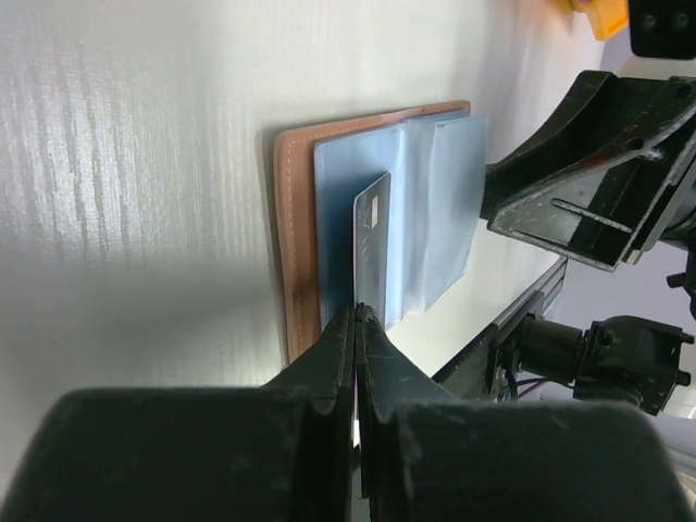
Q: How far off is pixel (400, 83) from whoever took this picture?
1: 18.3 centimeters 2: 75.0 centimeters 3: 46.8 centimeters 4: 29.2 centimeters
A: 1
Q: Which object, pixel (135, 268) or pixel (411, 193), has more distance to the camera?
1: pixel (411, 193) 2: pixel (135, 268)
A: 1
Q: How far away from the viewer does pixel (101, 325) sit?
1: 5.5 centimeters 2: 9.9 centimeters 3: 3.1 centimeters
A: 2
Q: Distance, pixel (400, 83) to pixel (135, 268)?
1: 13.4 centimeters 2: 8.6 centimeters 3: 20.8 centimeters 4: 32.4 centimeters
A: 1
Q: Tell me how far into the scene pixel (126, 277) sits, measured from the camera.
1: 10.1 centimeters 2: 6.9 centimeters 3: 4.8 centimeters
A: 1
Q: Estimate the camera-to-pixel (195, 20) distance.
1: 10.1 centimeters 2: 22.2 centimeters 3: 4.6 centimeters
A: 1
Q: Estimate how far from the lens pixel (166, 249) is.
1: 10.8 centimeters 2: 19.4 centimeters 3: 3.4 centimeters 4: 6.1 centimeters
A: 1
